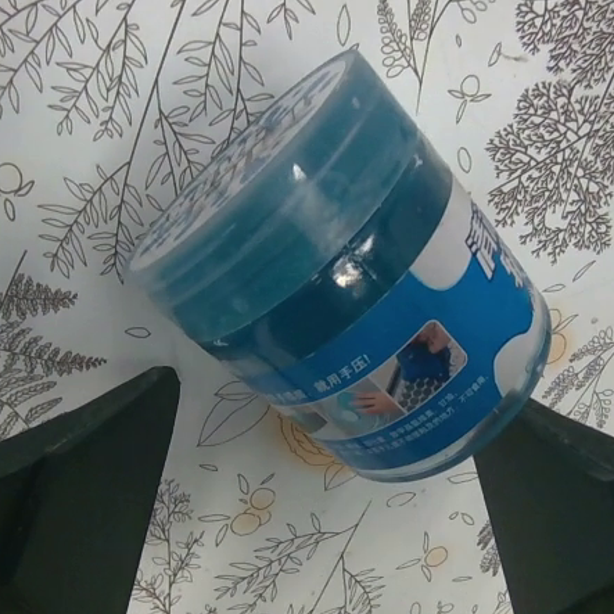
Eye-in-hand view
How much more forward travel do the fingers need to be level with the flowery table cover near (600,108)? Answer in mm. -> 72
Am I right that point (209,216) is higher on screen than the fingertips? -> yes
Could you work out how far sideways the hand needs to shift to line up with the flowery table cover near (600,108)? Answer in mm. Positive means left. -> -86
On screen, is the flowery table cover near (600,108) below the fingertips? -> no
